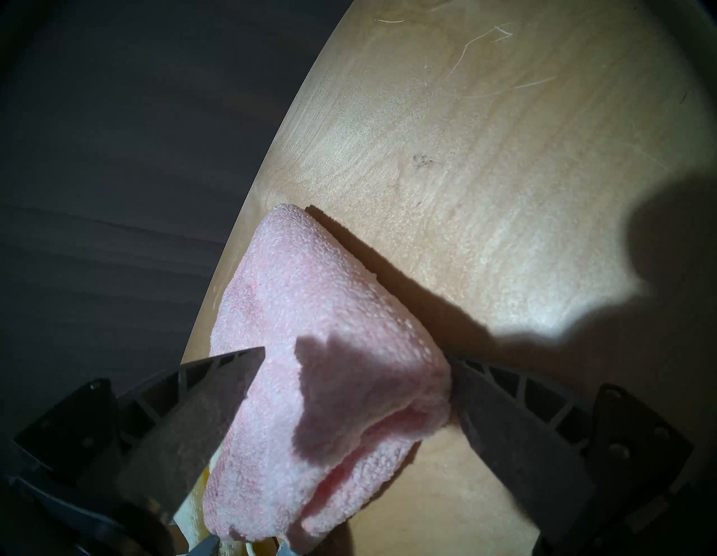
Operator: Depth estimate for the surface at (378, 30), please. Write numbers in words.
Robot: Seven inches
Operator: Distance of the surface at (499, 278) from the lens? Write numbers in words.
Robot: Four inches
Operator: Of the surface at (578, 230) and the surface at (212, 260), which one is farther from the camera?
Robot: The surface at (212, 260)
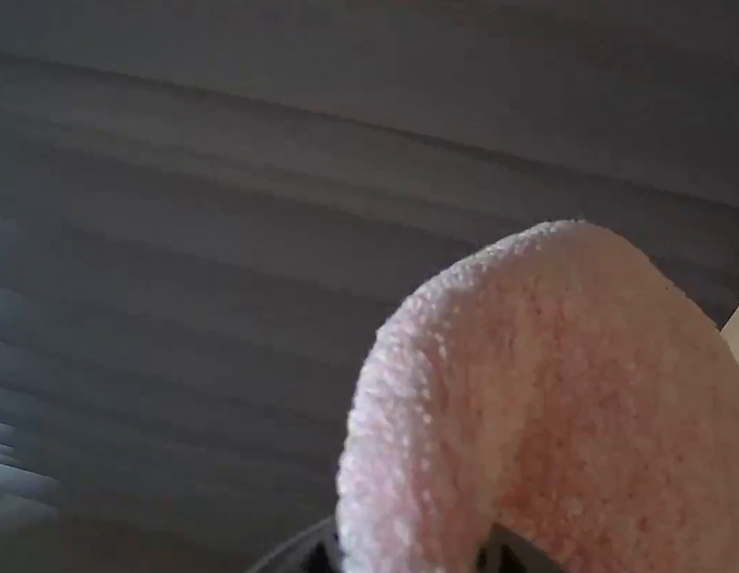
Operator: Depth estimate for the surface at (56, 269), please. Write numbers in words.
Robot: Fifty-four inches
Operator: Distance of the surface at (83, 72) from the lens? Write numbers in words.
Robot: Forty-one inches
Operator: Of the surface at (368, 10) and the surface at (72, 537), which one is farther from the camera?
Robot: The surface at (72, 537)
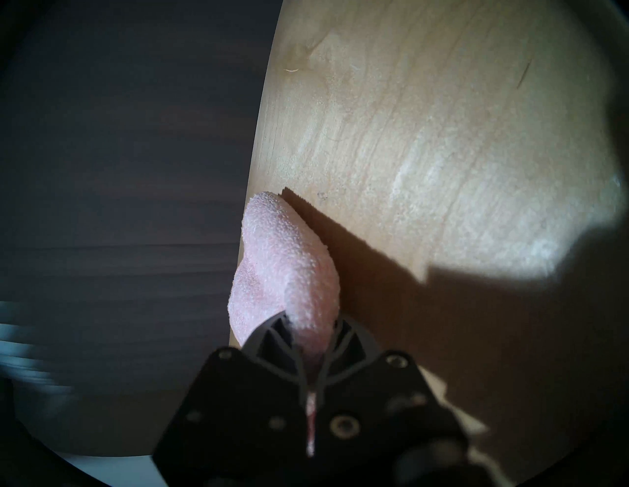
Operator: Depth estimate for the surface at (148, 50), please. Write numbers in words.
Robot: Twenty inches
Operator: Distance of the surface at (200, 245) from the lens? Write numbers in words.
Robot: Forty inches
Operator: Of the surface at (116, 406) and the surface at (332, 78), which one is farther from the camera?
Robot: The surface at (116, 406)
